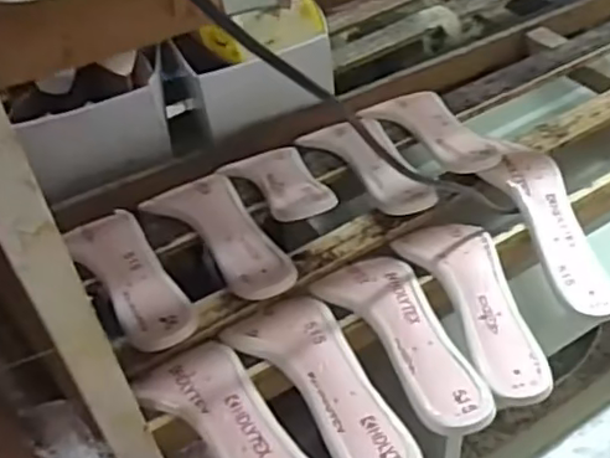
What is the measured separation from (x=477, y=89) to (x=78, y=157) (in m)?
0.390

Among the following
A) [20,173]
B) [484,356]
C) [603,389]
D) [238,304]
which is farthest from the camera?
[603,389]

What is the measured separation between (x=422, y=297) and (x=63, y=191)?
1.073 feet

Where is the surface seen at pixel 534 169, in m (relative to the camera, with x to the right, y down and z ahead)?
(0.201, -0.051, 0.618)

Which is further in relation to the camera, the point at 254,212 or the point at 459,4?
the point at 459,4

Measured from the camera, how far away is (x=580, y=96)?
2.650 feet

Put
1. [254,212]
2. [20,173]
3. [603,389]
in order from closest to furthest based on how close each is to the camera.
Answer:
[20,173], [254,212], [603,389]

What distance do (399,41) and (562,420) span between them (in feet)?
1.595

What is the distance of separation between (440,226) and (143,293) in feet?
0.817

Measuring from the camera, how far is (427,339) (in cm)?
51.4

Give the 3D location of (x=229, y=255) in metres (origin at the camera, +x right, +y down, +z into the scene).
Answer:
(-0.058, 0.021, 0.581)

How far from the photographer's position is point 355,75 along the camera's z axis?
3.126ft

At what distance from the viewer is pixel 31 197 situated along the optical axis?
1.065ft

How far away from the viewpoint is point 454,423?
45.5 cm

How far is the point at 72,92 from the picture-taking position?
0.713 metres

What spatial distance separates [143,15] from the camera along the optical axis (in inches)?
12.54

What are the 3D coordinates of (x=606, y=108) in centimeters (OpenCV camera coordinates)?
(30.0, -11.9, 70.0)

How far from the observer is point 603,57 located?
2.531 ft

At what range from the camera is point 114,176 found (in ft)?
2.220

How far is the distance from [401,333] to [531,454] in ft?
1.206

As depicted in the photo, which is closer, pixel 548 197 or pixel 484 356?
pixel 484 356

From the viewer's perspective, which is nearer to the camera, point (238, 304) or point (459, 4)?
point (238, 304)

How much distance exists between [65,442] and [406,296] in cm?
25.5
